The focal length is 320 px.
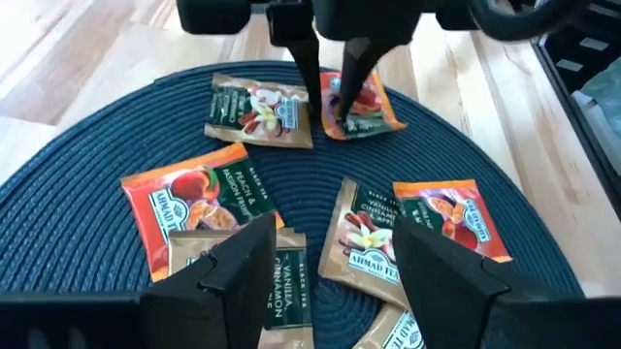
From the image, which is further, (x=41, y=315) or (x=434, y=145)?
(x=434, y=145)

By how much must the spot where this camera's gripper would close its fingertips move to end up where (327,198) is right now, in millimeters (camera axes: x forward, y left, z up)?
(105, 0, 5)

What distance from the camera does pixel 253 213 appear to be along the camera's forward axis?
0.631 ft

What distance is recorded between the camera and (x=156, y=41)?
259 millimetres

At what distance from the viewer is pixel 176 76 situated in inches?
9.52

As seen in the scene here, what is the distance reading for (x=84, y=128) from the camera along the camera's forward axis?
201mm

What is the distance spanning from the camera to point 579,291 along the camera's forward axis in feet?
0.732

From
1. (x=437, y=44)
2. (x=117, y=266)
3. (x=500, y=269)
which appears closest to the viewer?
(x=500, y=269)

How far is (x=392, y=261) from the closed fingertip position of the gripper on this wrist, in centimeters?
9.8

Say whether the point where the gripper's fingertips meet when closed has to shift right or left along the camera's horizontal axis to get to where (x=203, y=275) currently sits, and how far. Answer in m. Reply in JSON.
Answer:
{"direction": "left", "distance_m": 0.032}

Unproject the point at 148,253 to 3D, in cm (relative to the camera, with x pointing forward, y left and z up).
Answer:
(16.7, 8.7, -4.1)

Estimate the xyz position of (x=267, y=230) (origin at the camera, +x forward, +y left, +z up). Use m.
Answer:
(0.090, 0.013, -0.015)

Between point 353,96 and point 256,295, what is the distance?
7.12 inches

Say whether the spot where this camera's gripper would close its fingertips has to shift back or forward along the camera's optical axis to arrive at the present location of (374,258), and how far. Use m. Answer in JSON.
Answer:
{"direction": "forward", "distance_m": 0.081}

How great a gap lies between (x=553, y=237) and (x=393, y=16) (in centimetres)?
22.0

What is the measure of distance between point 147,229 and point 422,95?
26.0cm

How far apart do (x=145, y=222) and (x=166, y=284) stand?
132mm

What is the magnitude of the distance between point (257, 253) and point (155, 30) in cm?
26.5

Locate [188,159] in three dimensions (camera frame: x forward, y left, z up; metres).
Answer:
(0.206, 0.082, 0.011)

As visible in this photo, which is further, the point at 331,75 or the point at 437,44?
the point at 437,44

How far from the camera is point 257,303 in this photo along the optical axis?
3.21 inches

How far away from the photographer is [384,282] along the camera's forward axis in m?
0.184

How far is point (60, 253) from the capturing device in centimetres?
15.9

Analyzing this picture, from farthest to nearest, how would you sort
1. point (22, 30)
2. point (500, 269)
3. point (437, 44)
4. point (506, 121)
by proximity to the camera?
1. point (437, 44)
2. point (506, 121)
3. point (22, 30)
4. point (500, 269)

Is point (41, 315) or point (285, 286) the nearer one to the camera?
point (41, 315)

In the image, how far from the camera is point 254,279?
78mm

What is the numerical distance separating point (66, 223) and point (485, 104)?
0.359m
